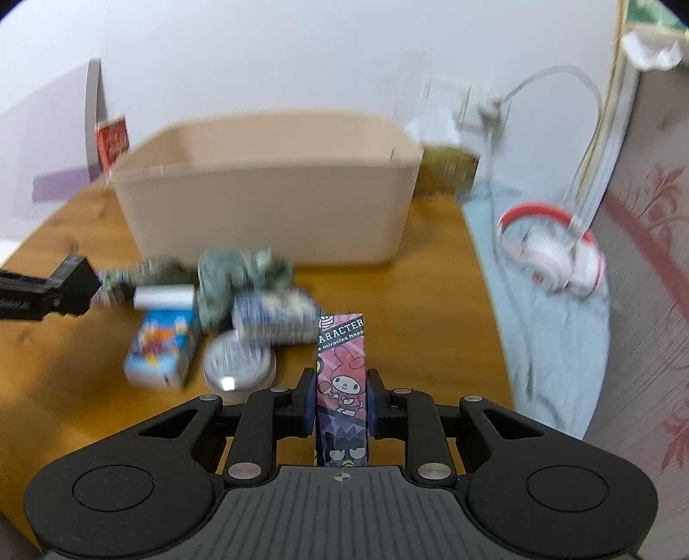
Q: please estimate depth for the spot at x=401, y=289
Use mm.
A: about 299 millimeters
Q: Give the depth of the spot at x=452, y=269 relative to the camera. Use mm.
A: about 328 millimeters
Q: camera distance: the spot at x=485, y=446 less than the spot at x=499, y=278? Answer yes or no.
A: yes
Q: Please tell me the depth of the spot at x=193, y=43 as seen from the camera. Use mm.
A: about 454 millimeters
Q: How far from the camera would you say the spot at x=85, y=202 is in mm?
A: about 434 millimeters
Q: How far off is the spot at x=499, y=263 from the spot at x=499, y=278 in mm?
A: about 28 millimeters
